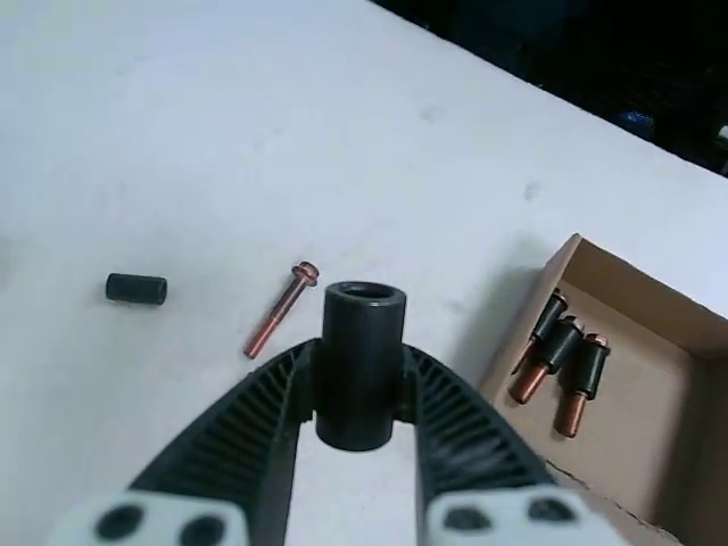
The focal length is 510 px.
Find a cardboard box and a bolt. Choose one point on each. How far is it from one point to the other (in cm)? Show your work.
Cardboard box: at (643, 422), depth ≈ 34.3 cm
Bolt: at (274, 320), depth ≈ 33.5 cm
Offset in the image plane ≈ 25.4 cm
Depth offset = 34.3 − 33.5 = 0.8 cm
Straight-line distance = √(offset in the image plane² + depth offset²) = √(25.4² + 0.8²) = 25.4 cm
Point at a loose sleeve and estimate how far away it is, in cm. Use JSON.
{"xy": [138, 290], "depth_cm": 32.6}
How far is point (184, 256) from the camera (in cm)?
35.6
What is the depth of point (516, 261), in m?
0.391
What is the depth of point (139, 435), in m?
0.301
